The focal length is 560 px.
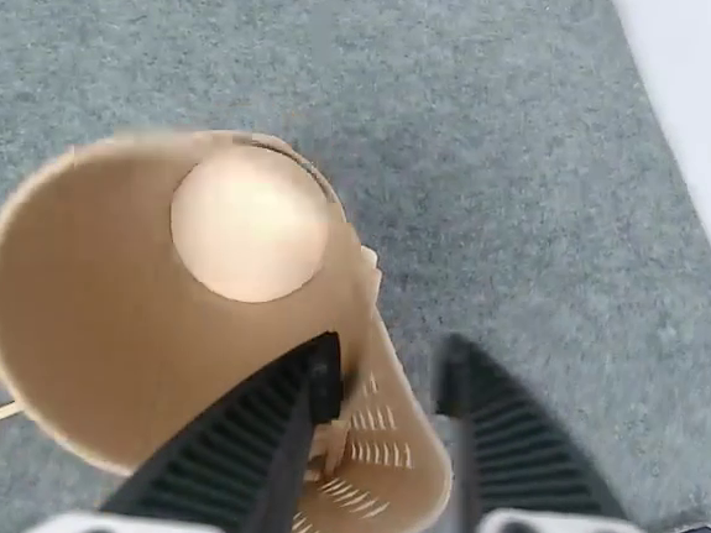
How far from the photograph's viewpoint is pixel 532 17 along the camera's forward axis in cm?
46.1

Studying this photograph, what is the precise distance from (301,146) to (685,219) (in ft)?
1.003

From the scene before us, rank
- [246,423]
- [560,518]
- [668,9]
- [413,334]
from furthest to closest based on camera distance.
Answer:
[668,9] → [413,334] → [246,423] → [560,518]

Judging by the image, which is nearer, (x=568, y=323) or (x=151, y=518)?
(x=151, y=518)

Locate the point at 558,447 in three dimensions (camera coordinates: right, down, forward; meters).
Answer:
(0.034, 0.030, 0.093)

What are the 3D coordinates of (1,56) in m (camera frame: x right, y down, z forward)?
(-0.223, -0.133, 0.362)

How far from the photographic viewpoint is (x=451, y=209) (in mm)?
392

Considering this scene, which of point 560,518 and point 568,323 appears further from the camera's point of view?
point 568,323

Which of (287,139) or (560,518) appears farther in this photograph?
(287,139)

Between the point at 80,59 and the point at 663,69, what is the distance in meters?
0.449

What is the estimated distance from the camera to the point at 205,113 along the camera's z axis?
1.238 feet

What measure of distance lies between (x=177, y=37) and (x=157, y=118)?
64 millimetres

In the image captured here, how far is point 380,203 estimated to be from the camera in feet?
1.256

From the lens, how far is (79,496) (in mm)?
300

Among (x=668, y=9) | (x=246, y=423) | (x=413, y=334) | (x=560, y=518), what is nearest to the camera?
(x=560, y=518)

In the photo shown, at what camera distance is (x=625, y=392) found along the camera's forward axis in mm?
377

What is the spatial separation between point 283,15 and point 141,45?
102mm

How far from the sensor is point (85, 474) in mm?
303

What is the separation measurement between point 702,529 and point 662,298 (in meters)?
0.157

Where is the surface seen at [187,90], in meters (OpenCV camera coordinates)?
(-0.112, -0.118, 0.380)

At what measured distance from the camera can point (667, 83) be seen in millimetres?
460

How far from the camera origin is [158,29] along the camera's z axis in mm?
390

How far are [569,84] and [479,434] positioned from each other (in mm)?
422
